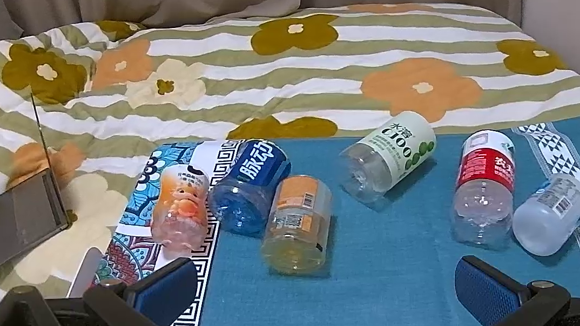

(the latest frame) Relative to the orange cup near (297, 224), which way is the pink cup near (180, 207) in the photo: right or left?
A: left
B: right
A: left

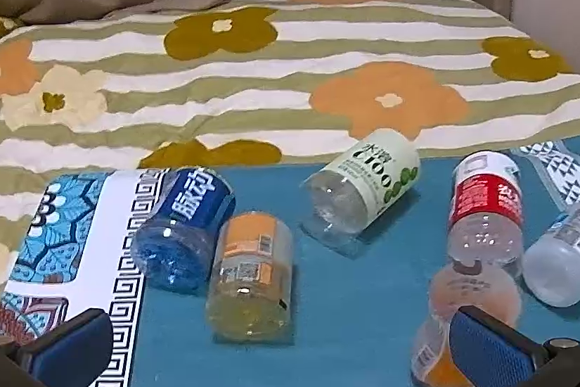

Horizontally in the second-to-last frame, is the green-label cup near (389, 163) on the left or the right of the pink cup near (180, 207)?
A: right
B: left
A: right

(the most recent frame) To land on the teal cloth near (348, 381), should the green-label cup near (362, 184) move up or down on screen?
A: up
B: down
B: down

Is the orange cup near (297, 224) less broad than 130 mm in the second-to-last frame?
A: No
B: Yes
B: Yes

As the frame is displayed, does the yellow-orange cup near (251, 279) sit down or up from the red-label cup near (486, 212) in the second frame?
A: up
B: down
B: down

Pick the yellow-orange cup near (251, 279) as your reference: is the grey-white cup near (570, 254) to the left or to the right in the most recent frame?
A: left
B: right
B: right

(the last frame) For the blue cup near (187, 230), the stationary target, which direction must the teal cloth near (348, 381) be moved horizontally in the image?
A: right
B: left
B: left

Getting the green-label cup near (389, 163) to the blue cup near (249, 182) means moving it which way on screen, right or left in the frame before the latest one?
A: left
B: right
A: left

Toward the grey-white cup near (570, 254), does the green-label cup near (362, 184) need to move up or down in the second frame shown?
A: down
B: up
A: down

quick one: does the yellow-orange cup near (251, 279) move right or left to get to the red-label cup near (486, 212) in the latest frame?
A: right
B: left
A: right

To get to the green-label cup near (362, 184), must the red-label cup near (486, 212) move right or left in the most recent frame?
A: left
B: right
A: left

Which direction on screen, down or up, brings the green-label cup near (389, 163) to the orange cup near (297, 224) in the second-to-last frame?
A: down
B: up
A: down

